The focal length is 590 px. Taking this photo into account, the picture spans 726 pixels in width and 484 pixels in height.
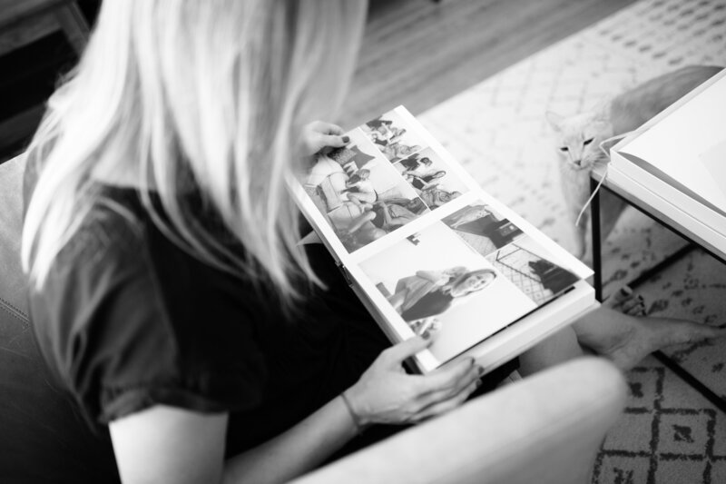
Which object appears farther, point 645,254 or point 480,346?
point 645,254

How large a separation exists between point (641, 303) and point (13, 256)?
3.82 feet

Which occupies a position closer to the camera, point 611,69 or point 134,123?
point 134,123

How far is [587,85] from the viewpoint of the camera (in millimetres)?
1828

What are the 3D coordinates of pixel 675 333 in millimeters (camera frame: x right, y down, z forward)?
(601, 176, 1133)

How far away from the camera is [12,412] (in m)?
0.72

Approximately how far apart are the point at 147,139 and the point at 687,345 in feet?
3.68

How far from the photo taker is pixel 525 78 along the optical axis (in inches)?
75.9

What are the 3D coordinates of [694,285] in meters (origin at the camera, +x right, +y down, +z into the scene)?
(0.74, 0.10, 1.31)

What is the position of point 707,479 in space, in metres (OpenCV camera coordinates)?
(0.59, 0.41, 1.02)

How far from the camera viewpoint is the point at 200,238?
1.82ft

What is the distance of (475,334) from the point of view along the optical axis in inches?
26.9

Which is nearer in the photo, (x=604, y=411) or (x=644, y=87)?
(x=604, y=411)

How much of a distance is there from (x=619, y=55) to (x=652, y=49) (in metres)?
0.11

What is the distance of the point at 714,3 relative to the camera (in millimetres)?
2002

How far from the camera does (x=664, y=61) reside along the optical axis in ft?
6.04

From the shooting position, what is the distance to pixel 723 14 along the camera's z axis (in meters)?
1.95

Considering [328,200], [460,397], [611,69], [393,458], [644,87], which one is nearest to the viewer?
[393,458]

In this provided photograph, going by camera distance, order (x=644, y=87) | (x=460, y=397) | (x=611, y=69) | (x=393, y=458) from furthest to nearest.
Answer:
(x=611, y=69) → (x=644, y=87) → (x=460, y=397) → (x=393, y=458)

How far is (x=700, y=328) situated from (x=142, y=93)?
1.10m

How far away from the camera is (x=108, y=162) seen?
0.53 metres

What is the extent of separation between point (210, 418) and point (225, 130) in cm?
26

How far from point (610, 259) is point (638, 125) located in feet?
1.16
